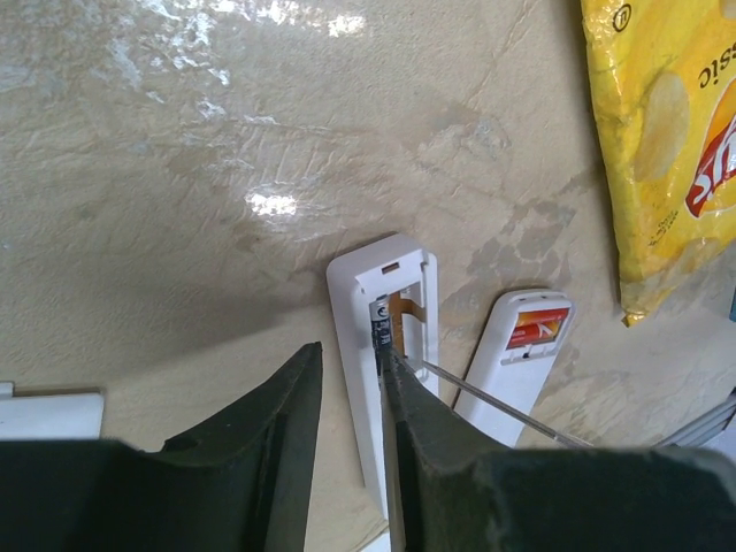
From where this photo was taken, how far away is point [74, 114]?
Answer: approx. 102 millimeters
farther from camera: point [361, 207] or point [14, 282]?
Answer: point [361, 207]
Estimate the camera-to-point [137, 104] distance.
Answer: approx. 107 millimeters
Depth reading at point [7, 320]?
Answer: approx. 113 millimeters
